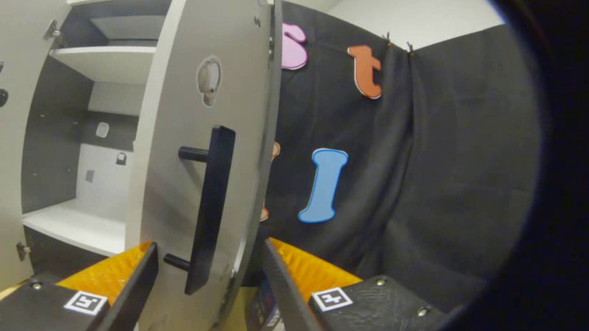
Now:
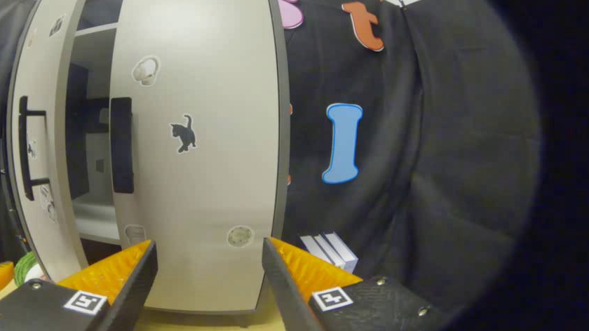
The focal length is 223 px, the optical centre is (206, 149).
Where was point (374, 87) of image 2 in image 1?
[364, 135]
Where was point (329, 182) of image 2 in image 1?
[305, 221]
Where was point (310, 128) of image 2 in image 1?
[293, 170]
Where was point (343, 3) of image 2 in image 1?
[349, 46]
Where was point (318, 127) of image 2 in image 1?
[302, 169]
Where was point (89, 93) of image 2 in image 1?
[90, 105]
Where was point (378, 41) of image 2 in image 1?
[376, 88]
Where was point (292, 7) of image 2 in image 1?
[299, 47]
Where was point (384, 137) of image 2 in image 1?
[365, 183]
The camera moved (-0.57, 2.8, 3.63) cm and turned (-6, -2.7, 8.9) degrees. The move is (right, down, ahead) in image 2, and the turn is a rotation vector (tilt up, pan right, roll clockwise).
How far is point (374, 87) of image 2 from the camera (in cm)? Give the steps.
Match in image 1: (364, 135)
Lens distortion: too large to triangulate
Estimated depth ≈ 63.3 cm
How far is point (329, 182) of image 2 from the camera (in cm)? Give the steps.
Match in image 1: (305, 221)
Lens distortion: too large to triangulate
Estimated depth ≈ 74.2 cm
